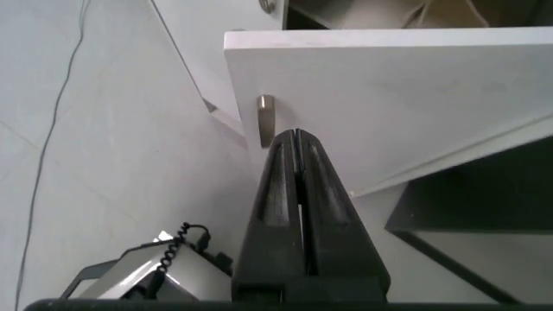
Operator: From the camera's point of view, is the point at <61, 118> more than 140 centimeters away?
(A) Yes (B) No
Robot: B
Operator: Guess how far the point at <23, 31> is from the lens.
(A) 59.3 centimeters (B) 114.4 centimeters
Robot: B
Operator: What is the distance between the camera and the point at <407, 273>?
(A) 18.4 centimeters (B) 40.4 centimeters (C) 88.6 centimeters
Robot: C
